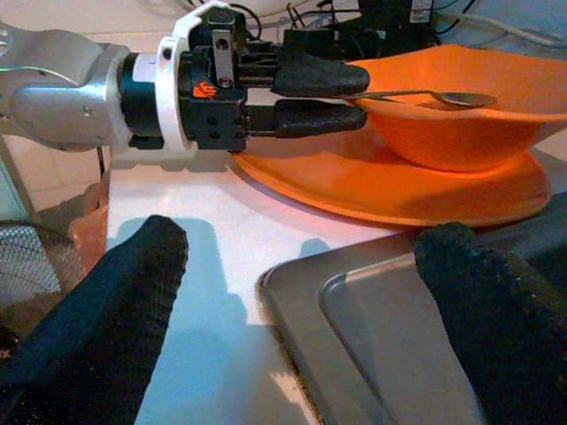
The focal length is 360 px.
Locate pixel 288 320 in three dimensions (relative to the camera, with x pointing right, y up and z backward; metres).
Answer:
(0.004, -0.048, -0.149)

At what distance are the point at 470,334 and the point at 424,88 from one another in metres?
0.29

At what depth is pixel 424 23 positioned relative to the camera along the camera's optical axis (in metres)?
0.59

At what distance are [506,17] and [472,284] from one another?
0.59 m

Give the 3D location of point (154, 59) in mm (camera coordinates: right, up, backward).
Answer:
(-69, 82, -197)

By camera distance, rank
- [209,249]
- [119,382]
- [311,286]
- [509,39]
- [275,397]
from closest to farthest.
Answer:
[119,382], [275,397], [311,286], [209,249], [509,39]

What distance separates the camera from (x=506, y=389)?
0.218 ft

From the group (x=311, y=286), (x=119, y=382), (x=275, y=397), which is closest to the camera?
(x=119, y=382)

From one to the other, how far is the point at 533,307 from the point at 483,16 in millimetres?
623

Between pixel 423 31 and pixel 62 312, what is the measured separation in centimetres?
67.7

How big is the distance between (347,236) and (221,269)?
0.240 feet

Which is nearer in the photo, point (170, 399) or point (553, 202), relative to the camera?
point (170, 399)

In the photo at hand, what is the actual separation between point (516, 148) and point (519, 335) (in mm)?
189

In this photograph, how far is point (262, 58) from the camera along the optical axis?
0.656 ft

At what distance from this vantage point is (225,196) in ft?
0.81

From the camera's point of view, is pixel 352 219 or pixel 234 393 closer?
pixel 234 393

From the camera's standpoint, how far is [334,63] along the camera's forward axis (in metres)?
0.21

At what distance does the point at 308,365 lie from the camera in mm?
131

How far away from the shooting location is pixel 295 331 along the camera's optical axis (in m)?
0.14

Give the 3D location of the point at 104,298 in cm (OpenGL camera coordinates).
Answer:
(-3.1, -1.7, -6.4)

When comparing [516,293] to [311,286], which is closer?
[516,293]

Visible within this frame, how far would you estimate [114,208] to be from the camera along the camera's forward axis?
23.4 centimetres

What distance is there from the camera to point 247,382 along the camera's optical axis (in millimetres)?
131
